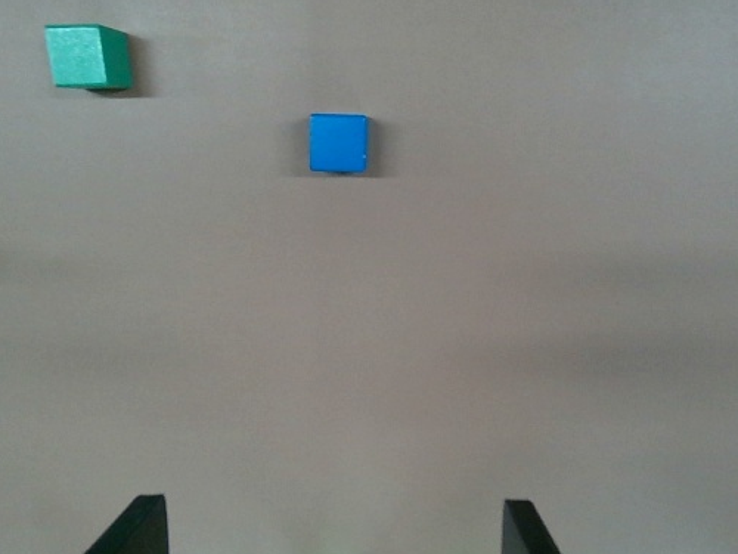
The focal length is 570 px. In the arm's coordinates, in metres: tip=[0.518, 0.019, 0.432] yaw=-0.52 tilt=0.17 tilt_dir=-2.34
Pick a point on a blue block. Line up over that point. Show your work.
Blue block: at (341, 144)
Where the gripper would land: (381, 242)
Gap right in the picture ~ -0.034 m
Gap up in the picture ~ 0.098 m
Picture right, in the arm's axes = (cos(yaw), sin(yaw)) = (cos(-0.52), sin(-0.52)) = (0.868, -0.497)
Picture up, in the arm's axes = (-sin(yaw), cos(yaw)) = (0.497, 0.868)
Move = gap right * picture right + gap up * picture up = -0.034 * (0.868, -0.497) + 0.098 * (0.497, 0.868) = (0.019, 0.102) m
Goal = tip + move = (0.518, 0.019) + (0.019, 0.102) = (0.537, 0.121) m
Length of the move = sqrt(0.019**2 + 0.102**2) = 0.104 m
Lined up before moving (within 0.02 m)? 0.104 >= 0.02, so no
